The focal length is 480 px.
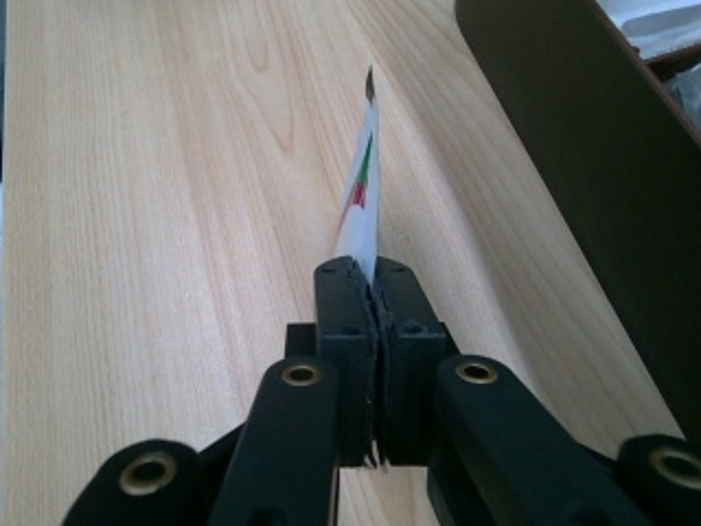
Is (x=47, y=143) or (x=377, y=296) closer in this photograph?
(x=377, y=296)

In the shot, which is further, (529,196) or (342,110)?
(342,110)

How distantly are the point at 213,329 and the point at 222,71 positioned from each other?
0.124 metres

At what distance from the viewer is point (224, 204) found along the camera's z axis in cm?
18.3

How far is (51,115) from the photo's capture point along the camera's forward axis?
0.216 metres

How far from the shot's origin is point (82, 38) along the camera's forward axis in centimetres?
23.7

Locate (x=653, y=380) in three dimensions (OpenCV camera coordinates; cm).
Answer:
(8.7, 3.4, 14.2)

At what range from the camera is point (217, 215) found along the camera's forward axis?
18.1 centimetres

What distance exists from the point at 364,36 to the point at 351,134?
5.6 cm

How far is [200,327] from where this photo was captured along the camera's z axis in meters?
0.163

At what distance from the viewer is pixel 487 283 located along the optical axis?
159 mm

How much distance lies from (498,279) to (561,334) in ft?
0.082

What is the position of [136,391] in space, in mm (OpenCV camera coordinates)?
(-72, 43, 155)

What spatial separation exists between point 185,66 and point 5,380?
0.153 metres

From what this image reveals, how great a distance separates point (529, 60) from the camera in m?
0.159

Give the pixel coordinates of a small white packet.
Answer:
(362,202)

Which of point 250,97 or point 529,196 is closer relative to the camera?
point 529,196

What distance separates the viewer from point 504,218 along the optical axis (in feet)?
0.554
